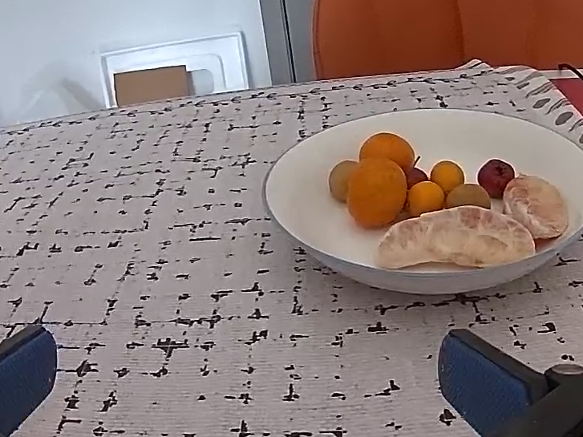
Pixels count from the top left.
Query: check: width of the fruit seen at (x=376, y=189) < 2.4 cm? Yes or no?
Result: no
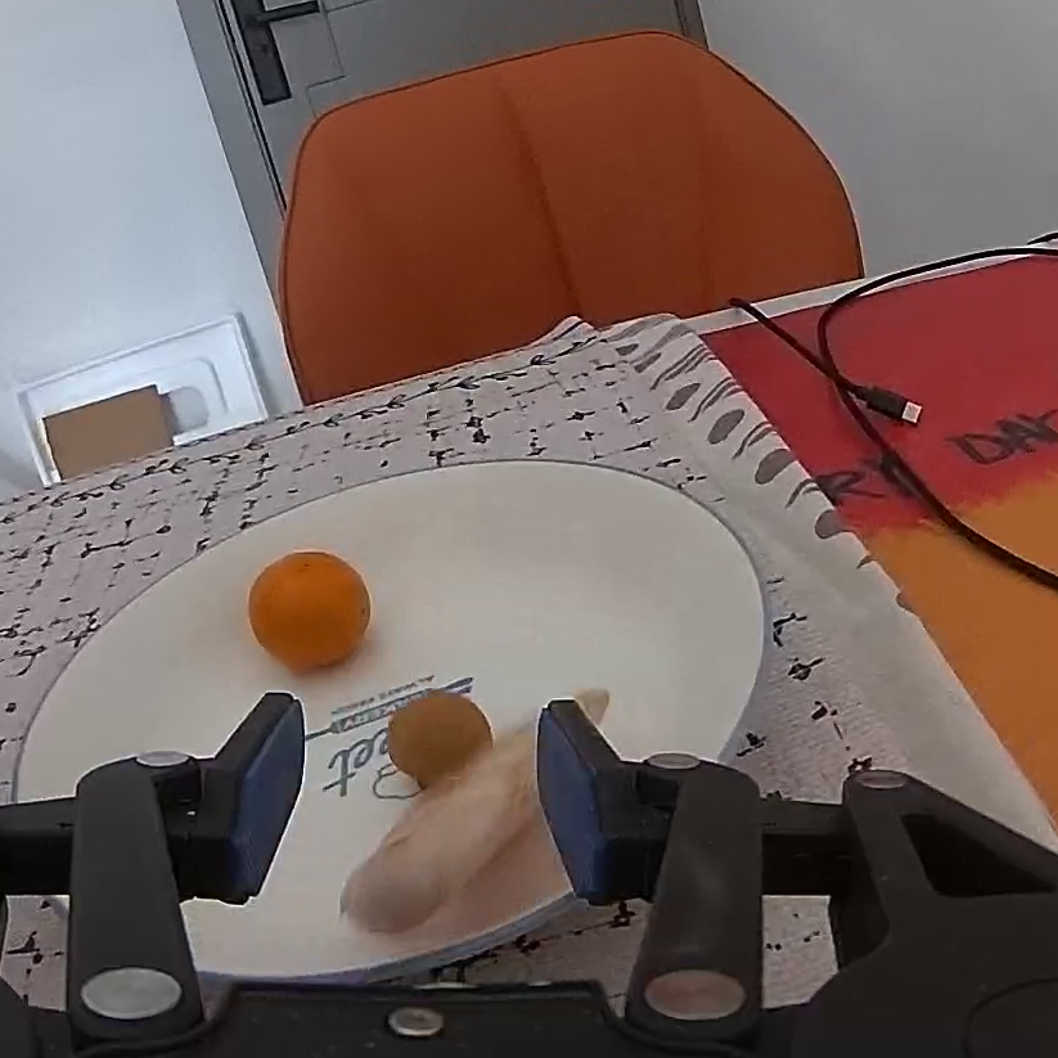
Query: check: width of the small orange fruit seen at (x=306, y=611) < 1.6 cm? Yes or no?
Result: no
